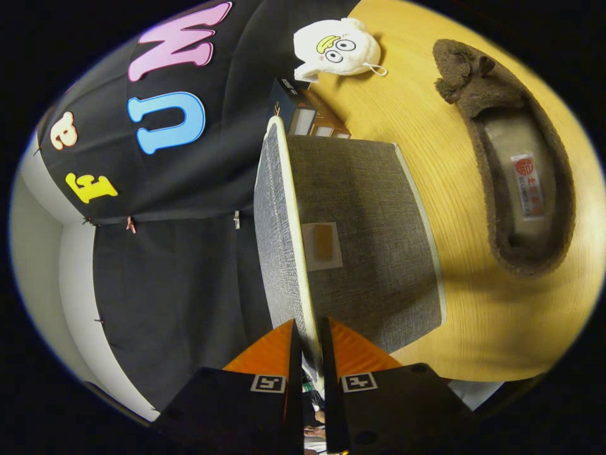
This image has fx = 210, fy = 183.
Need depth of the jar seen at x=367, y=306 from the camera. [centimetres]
This image doesn't seem to have a jar in it.
Point to a yellow wooden counter.
x=472, y=328
Give a pixel on the gray fabric storage box, and its distance along the optical axis in centimetres.
x=371, y=246, 17.0 cm
